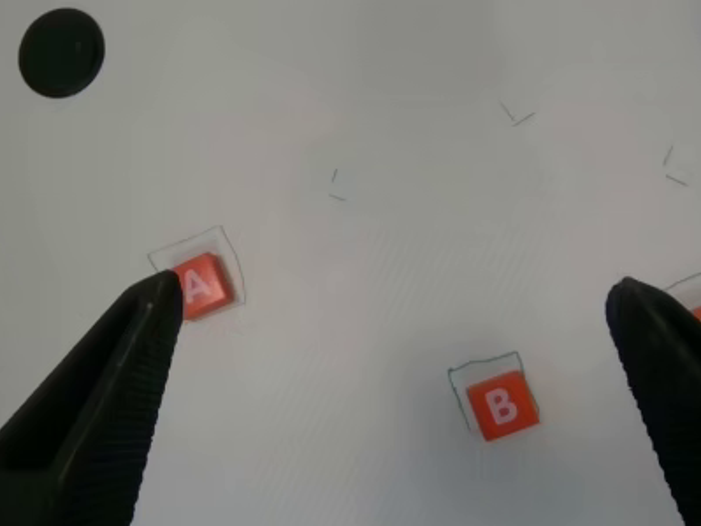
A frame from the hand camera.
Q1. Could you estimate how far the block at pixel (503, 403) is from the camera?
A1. 29.7 cm.

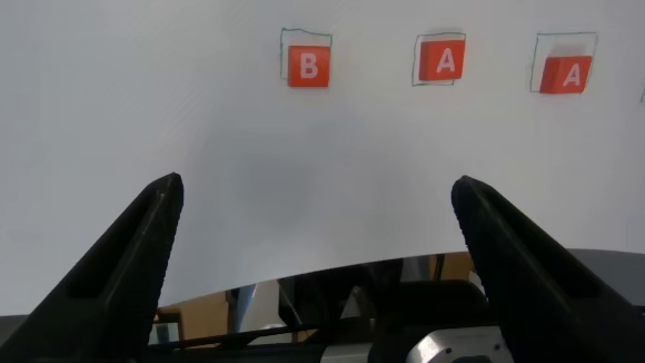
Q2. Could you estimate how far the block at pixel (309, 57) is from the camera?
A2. 26.6 cm.

